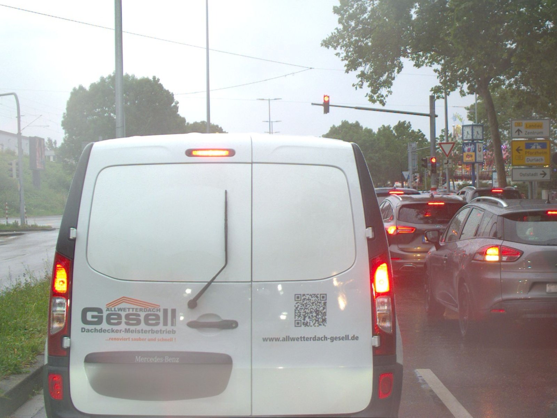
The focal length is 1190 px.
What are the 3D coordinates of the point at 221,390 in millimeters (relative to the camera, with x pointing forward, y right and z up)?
(5446, -259, -823)

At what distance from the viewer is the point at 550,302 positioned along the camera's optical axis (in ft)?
37.0

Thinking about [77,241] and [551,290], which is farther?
[551,290]

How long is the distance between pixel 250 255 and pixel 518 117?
39073mm

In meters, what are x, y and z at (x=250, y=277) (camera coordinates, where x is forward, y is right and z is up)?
(5.46, -0.13, -0.31)

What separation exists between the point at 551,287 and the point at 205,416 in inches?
257

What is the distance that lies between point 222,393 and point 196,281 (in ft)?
1.71

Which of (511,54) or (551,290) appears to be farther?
(511,54)

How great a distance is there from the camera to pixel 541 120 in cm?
4335

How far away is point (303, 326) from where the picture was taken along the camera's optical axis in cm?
549

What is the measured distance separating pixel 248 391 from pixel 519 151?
3900cm

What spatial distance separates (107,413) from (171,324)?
50cm

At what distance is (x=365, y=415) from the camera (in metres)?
5.51

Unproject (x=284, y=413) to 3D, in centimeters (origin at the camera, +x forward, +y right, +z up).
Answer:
(547, 3, -93)

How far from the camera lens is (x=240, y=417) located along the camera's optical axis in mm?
5446

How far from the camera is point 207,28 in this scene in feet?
17.9

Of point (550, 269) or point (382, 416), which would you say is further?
point (550, 269)

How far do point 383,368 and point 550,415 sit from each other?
6211 mm

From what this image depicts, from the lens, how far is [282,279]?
5.48 m

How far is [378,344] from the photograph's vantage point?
551 cm

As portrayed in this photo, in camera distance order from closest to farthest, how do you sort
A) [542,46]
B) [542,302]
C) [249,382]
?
[249,382] < [542,302] < [542,46]

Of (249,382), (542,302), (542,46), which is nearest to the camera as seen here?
(249,382)

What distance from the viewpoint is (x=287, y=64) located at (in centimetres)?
553
